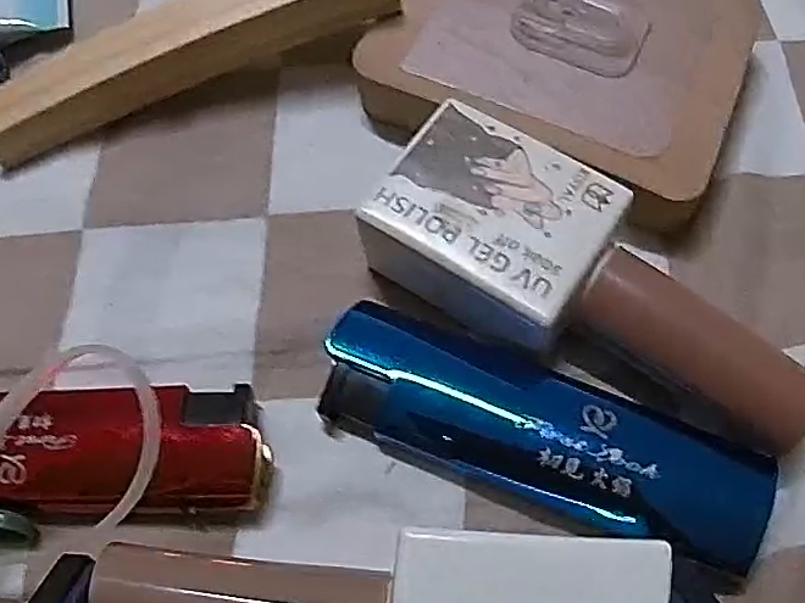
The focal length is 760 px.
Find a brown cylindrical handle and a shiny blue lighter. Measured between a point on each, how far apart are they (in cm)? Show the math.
Brown cylindrical handle: pixel (644, 310), depth: about 11.8 cm
Shiny blue lighter: pixel (440, 397), depth: about 12.1 cm
Offset in the image plane: about 3.6 cm
Depth offset = 12.1 - 11.8 = 0.3 cm
Straight-line distance = sqrt(offset in the image plane^2 + depth offset^2) = sqrt(3.6^2 + 0.3^2) = 3.6 cm
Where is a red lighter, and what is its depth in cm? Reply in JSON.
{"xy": [67, 458], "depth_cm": 12.2}
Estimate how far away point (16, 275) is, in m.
0.146
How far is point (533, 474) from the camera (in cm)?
11.7
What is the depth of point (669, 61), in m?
0.134
